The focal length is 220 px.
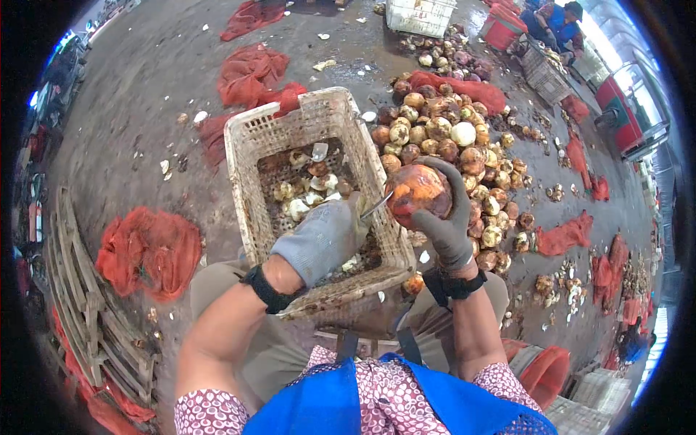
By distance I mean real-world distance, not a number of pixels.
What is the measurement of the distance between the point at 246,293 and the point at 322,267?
96 mm

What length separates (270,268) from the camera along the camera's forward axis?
24.3cm

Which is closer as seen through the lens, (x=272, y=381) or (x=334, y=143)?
(x=272, y=381)

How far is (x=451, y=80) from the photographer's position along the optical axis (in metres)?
0.824

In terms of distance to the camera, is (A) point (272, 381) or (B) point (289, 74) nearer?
(A) point (272, 381)

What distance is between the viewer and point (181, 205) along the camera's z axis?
2.341ft

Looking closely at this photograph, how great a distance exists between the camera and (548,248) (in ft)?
2.601

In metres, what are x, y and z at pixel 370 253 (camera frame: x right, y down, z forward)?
(0.064, 0.119, 0.719)

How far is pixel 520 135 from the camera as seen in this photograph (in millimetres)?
912

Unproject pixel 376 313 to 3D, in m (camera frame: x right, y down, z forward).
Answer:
(0.088, 0.330, 0.712)

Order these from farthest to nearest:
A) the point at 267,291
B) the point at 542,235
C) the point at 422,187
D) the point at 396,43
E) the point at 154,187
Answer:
1. the point at 396,43
2. the point at 542,235
3. the point at 154,187
4. the point at 422,187
5. the point at 267,291

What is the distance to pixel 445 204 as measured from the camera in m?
0.263

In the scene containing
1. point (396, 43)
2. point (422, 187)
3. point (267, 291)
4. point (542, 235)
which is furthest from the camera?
point (396, 43)

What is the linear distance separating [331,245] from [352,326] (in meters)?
0.557

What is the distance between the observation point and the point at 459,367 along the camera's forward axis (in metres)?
0.288

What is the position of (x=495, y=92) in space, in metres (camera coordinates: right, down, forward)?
(0.759, -0.653, 0.843)

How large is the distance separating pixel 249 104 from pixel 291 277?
2.622 feet

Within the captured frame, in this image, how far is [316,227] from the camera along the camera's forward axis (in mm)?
266

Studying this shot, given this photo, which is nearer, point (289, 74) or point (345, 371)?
point (345, 371)

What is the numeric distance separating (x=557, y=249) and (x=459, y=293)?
3.542ft

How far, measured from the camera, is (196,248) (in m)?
0.667

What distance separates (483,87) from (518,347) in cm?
118.6

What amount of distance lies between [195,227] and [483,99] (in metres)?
1.387
